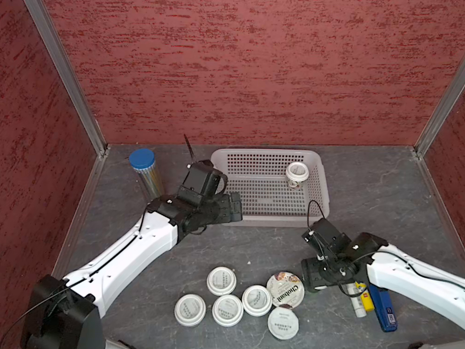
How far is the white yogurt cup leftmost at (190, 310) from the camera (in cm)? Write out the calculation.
Actual span: about 8.1 cm
Edge pixels: (175, 302), (205, 317)
Apparent span = sqrt((205 - 175)^2 + (317 - 302)^2) = 34 px
Focal length: about 340 px
Distance = focal length * actual span / apparent span = 340 * 8.1 / 34 = 81.0 cm
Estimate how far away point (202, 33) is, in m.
0.934
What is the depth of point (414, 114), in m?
1.167
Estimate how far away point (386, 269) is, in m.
0.549
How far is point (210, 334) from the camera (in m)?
0.826
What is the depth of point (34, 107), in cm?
88.6
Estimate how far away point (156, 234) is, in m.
0.537
